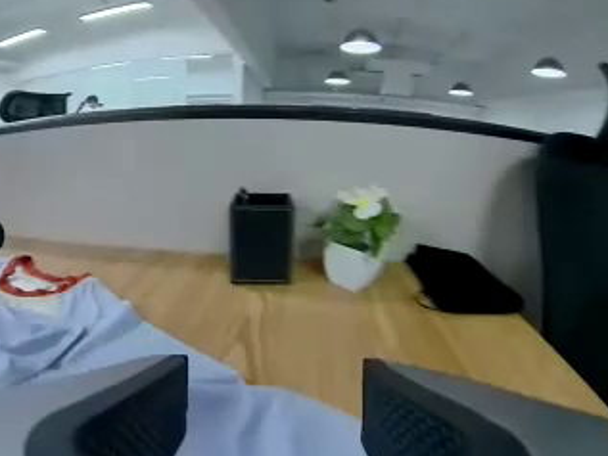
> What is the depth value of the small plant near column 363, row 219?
0.338 meters from the camera.
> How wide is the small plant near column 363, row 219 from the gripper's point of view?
I'd estimate 0.080 meters.
